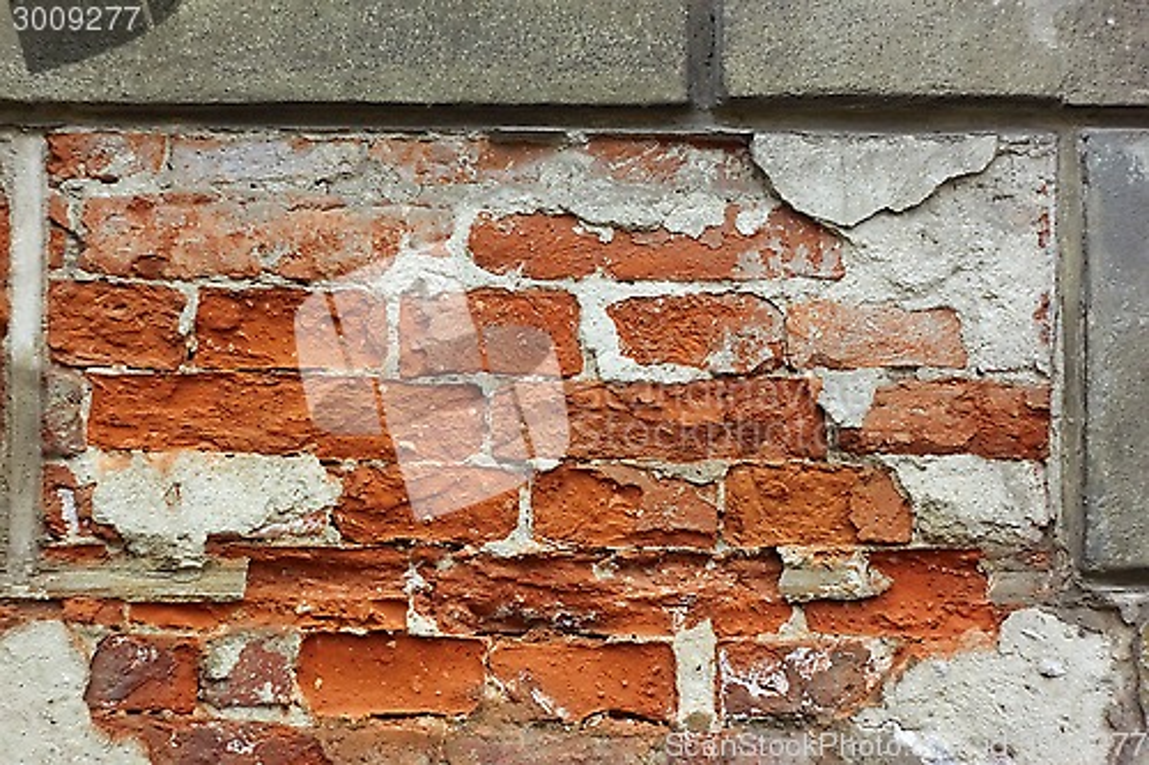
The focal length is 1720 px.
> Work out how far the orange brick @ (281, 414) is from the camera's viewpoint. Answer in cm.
115.9 centimeters
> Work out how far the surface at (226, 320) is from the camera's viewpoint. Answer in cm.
116.0 centimeters
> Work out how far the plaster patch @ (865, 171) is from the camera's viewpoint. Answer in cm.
116.0 centimeters
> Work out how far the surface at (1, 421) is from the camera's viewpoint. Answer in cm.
115.5 centimeters
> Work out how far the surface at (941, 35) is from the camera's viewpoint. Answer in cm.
115.3 centimeters
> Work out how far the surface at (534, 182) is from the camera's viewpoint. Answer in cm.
116.6 centimeters
